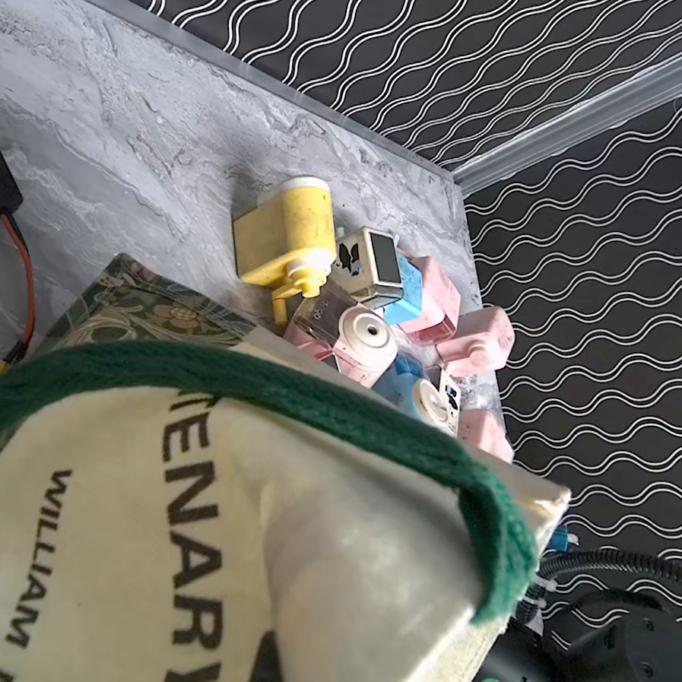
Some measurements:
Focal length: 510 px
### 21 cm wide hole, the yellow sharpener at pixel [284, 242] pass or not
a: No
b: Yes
b

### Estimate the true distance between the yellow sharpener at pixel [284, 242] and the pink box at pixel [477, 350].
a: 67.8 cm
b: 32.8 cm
b

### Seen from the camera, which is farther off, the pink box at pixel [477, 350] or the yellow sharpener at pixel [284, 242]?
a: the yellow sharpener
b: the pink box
b

